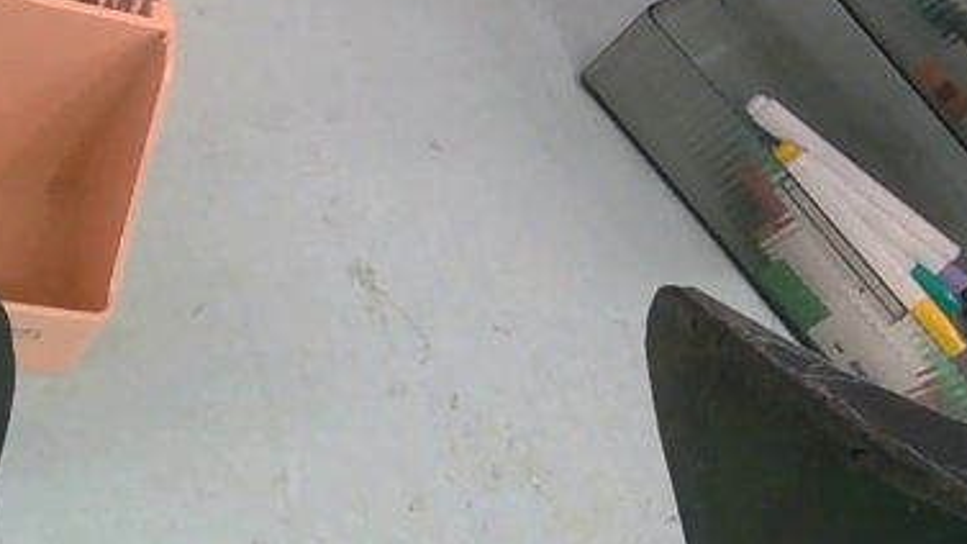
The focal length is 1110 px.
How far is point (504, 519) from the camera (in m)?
0.360
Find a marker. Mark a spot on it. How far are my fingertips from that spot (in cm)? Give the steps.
Where the fingertips would meet: at (324, 315), depth ~ 14.9 cm
Marker: at (893, 275), depth ~ 47.9 cm
Forward = object depth - fingertip depth = 47.9 - 14.9 = 33.0 cm
Right of the fingertips ~ 24.5 cm
Down from the fingertips ~ 2.2 cm
Straight-line distance = sqrt(forward**2 + right**2 + down**2) = sqrt(33.0**2 + 24.5**2 + 2.2**2) = 41.2 cm
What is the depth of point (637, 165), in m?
0.474
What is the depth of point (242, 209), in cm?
37.4
